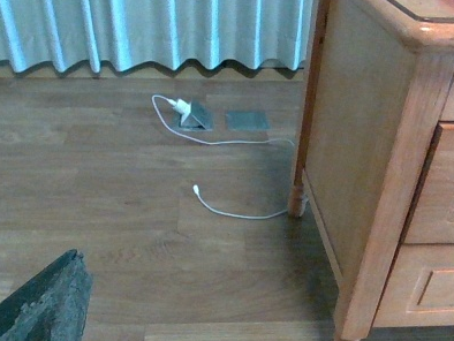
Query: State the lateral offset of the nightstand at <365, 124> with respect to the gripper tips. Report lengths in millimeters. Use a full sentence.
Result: With respect to the gripper tips, the lateral displacement of the nightstand at <365, 124> is 143 millimeters to the right.
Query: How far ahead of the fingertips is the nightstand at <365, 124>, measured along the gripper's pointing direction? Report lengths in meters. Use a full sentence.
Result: Along the tool axis, the nightstand at <365, 124> sits beyond the tool tip by 0.389 meters.
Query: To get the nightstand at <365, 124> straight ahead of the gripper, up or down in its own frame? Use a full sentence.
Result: In gripper coordinates, pointing straight at the nightstand at <365, 124> requires the gripper to move down.
